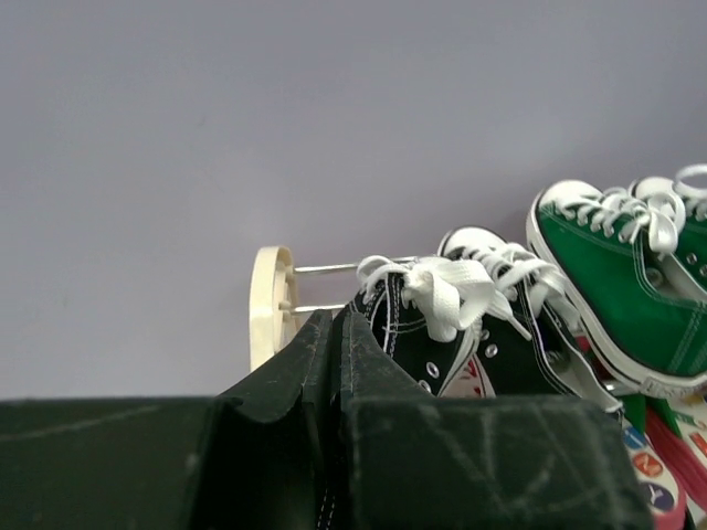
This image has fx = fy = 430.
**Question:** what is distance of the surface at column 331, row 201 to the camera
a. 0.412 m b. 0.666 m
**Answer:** a

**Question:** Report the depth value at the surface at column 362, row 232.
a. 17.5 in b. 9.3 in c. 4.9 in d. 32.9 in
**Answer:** a

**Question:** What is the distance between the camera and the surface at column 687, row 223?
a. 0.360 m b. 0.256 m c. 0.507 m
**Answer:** a

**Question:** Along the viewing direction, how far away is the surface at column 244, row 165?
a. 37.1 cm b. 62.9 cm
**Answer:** a

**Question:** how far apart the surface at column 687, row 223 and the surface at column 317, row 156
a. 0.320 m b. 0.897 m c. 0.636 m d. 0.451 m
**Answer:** a

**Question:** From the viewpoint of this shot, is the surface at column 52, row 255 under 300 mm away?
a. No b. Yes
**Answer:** a

